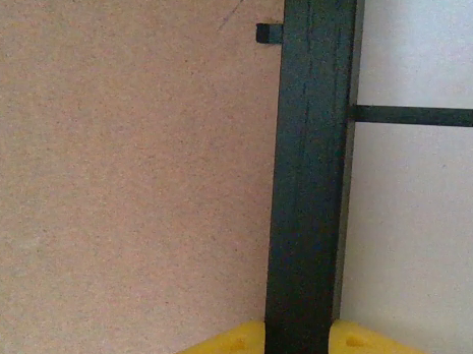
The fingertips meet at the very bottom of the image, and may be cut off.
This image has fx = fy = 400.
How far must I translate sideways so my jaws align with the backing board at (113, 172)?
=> 5.1 cm to the left.
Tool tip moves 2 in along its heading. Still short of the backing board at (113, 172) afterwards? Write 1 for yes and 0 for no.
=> 0
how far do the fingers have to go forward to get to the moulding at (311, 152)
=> 0.9 cm.
